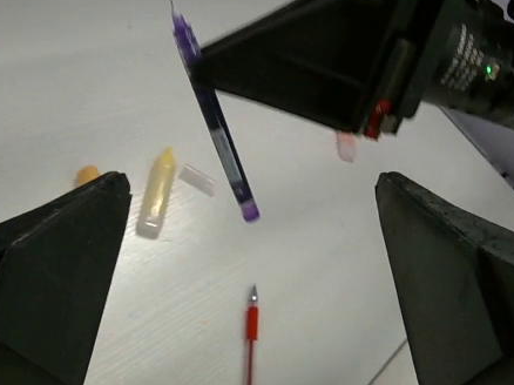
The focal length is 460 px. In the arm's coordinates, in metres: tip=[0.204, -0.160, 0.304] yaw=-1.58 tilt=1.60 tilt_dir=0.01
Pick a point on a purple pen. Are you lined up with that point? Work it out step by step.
Purple pen: at (187, 41)
Going straight down, the gripper lands at: (99, 381)
Error right in the picture ≈ -0.026 m, ignoring height (the point only appears right of the landing spot because of the viewpoint)
Error up in the picture ≈ 0.078 m
Picture right, in the arm's axes = (cos(yaw), sin(yaw)) = (cos(-1.58), sin(-1.58)) = (-0.009, -1.000)
Picture up, in the arm's axes = (-sin(yaw), cos(yaw)) = (1.000, -0.009)
Move = error right × picture right + error up × picture up = -0.026 × (-0.009, -1.000) + 0.078 × (1.000, -0.009) = (0.078, 0.025) m
Goal = tip + move = (0.204, -0.160) + (0.078, 0.025) = (0.282, -0.135) m
Length of the move = √(0.078² + 0.025²) = 0.082 m
Lined up (within 0.02 m)? 0.082 ≥ 0.02, so no
